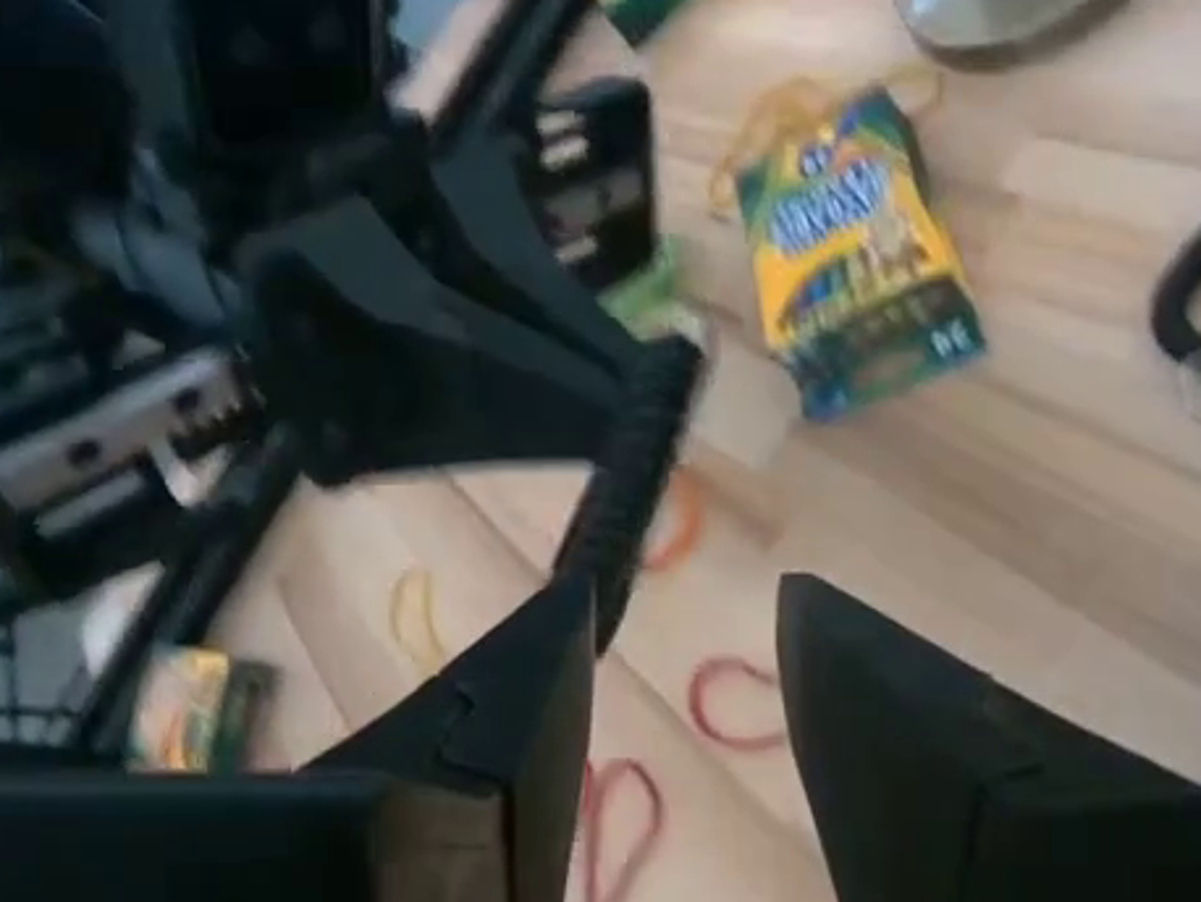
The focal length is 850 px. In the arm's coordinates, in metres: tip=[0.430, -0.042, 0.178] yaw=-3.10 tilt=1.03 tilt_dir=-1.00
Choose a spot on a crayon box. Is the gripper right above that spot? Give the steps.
Crayon box: pixel (864, 232)
Spot straight below the gripper: (1085, 758)
Error right in the picture ≈ -0.028 m
Error up in the picture ≈ 0.187 m
Picture right, in the arm's axes = (cos(yaw), sin(yaw)) = (cos(-3.10), sin(-3.10)) = (-0.999, -0.042)
Picture up, in the arm's axes = (-sin(yaw), cos(yaw)) = (0.042, -0.999)
Move = error right * picture right + error up * picture up = -0.028 * (-0.999, -0.042) + 0.187 * (0.042, -0.999) = (0.036, -0.186) m
New position = tip + move = (0.430, -0.042) + (0.036, -0.186) = (0.466, -0.228) m
Length of the move = sqrt(0.036^2 + (-0.186)^2) = 0.189 m
Lined up (within 0.02 m)? 0.189 >= 0.02, so no
